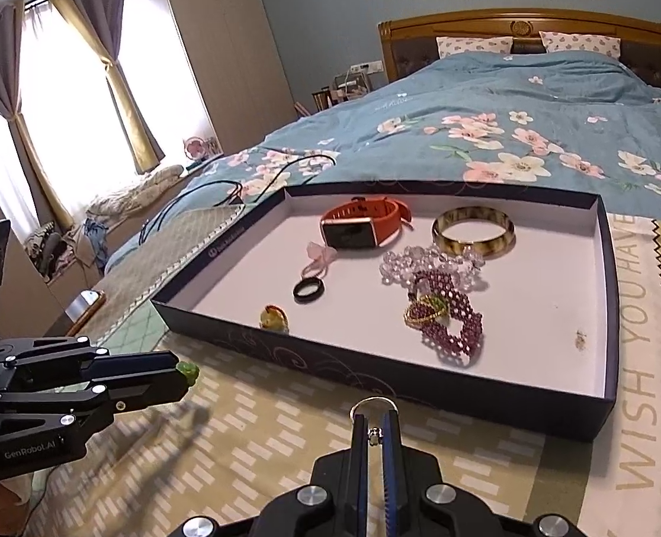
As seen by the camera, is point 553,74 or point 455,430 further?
point 553,74

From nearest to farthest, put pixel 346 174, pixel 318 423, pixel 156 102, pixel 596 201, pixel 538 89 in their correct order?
pixel 318 423
pixel 596 201
pixel 346 174
pixel 538 89
pixel 156 102

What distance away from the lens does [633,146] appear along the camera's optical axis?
59.8 centimetres

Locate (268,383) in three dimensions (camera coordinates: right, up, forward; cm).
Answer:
(-3.6, -6.4, 19.6)

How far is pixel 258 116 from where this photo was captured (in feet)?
8.557

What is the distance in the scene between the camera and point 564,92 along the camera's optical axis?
43.50 inches

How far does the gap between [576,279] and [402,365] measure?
0.449 feet

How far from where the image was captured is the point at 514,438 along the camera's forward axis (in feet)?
0.413

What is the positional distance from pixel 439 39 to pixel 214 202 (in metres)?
1.781

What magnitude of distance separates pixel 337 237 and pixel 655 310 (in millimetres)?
229

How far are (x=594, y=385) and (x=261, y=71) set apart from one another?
2.982m

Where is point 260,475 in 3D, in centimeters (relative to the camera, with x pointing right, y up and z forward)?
(-3.5, -9.5, 14.9)

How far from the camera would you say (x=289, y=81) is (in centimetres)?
275.5

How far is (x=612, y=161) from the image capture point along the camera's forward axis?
547mm

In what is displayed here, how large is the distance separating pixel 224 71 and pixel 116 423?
2.678m

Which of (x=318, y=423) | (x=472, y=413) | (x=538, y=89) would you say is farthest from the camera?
(x=538, y=89)

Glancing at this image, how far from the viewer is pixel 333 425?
0.161 m

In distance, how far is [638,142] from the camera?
61.4 cm

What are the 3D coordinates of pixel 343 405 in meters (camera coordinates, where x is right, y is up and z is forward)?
(0.006, -0.067, 0.169)

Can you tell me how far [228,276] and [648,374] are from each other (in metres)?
0.316

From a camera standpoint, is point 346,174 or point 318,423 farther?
point 346,174

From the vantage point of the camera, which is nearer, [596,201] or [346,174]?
[596,201]

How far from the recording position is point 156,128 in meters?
2.282
